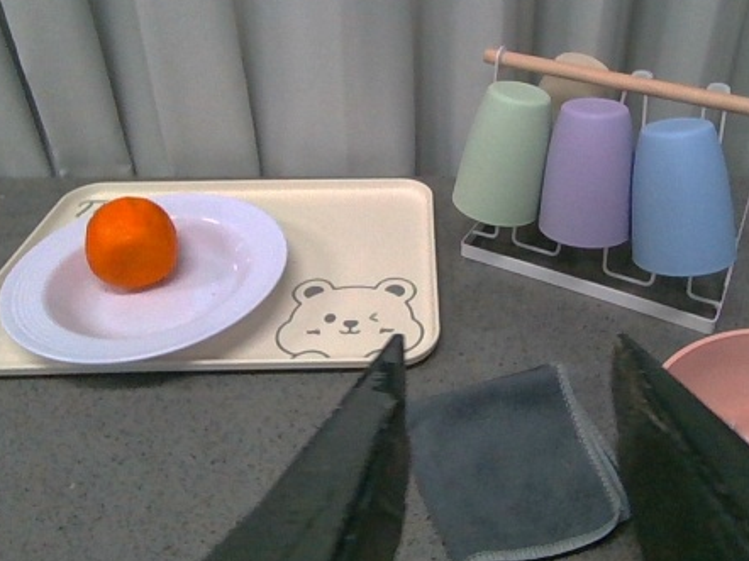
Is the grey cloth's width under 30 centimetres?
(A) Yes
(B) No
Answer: A
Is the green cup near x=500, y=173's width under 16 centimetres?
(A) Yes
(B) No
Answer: A
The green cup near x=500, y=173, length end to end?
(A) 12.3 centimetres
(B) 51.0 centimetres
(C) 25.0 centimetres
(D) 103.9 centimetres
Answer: A
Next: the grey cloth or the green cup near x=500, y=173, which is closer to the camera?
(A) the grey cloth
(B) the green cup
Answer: A
